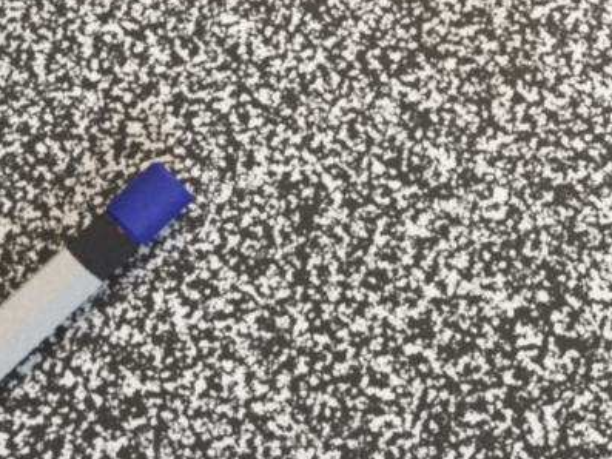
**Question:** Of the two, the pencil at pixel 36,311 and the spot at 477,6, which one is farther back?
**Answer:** spot at 477,6

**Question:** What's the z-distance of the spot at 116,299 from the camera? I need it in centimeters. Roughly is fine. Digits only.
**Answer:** 14

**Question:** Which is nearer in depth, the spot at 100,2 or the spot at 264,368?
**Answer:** spot at 264,368

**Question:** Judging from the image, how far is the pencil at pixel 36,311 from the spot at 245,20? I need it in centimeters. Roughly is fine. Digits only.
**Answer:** 7

